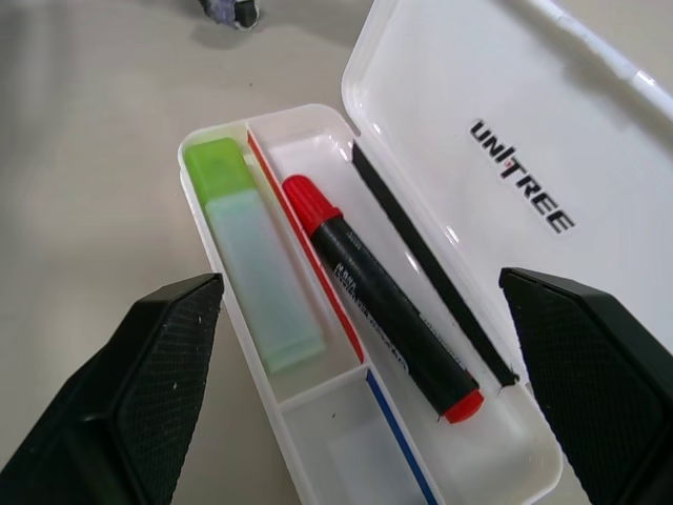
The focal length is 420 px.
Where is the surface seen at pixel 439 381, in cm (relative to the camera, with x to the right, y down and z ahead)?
(3.9, 4.7, 15.0)

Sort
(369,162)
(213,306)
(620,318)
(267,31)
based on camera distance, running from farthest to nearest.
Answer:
(267,31) > (369,162) > (213,306) > (620,318)

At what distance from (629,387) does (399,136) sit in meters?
0.16

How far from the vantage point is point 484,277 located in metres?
0.17

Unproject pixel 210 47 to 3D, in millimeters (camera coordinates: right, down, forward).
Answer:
(-78, -133, 267)

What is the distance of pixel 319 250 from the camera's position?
0.589 feet

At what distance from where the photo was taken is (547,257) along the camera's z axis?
147 mm

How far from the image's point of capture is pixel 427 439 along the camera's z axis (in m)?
0.16

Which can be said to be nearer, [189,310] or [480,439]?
[189,310]

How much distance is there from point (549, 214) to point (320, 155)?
0.404 ft

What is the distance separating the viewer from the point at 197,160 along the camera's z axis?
0.19 metres

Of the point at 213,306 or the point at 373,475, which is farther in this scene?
the point at 373,475

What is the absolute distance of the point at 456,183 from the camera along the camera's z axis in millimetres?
175

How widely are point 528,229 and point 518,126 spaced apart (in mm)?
37

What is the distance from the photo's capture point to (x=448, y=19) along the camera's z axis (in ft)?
0.54

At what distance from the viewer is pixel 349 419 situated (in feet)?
0.52

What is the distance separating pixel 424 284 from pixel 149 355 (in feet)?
0.47

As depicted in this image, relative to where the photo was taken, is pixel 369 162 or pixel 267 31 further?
pixel 267 31

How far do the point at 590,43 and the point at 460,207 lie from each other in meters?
0.08

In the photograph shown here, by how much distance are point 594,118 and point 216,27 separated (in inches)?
9.70

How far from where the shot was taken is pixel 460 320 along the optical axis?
0.575ft

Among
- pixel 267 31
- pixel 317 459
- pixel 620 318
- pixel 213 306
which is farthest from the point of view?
pixel 267 31

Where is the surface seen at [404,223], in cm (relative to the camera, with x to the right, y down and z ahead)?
(3.4, -1.3, 19.3)
